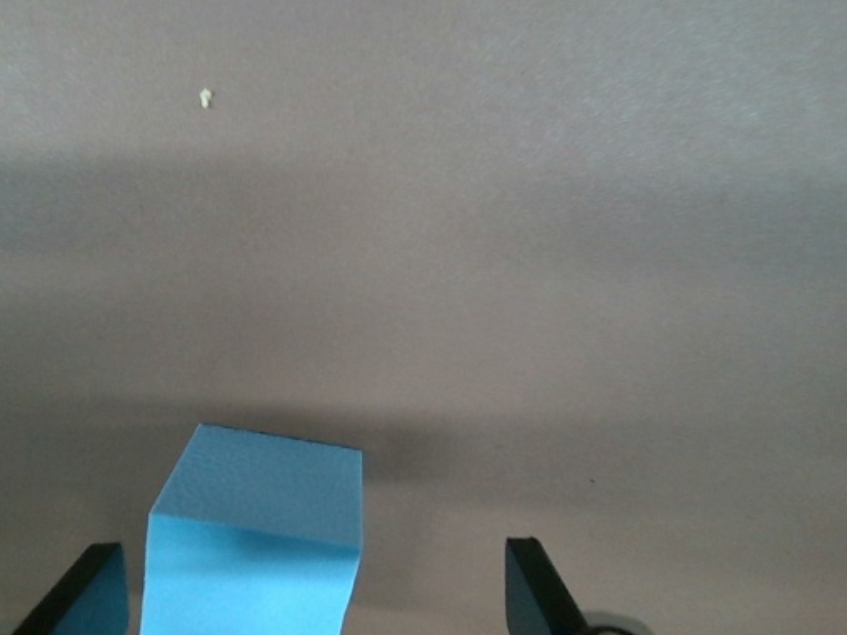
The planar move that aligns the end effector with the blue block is 1.8cm left and 1.1cm down.
